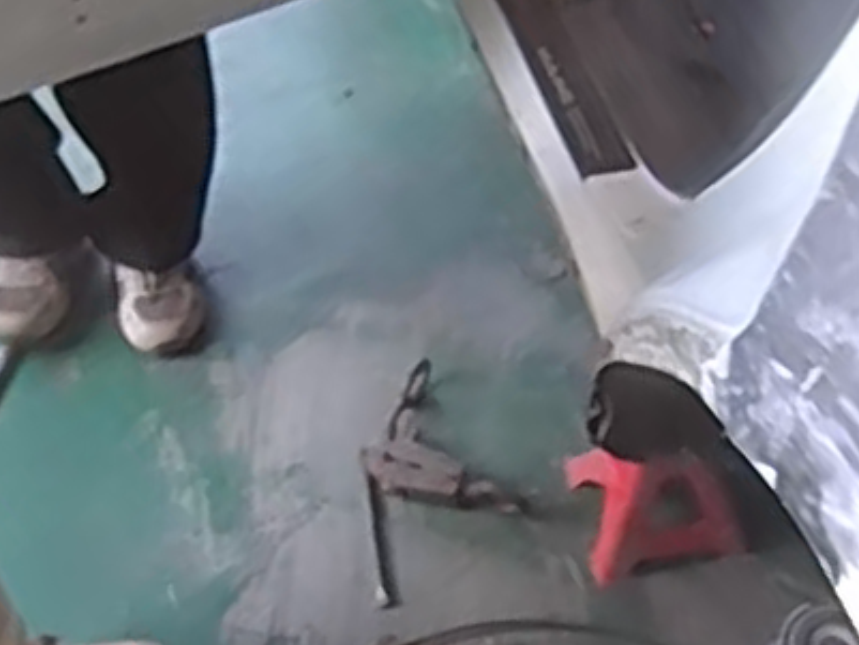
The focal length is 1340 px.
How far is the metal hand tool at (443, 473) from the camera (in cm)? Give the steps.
Opposite edges: (418, 361), (524, 514)
Real size parallel to the image plane ~ 22.4 cm
Size in the image = sqrt((524 - 418)**2 + (514 - 361)**2) = 186 px
Depth = focal length * real size / size in the image = 1340 * 22.4 / 186 = 161.4 cm
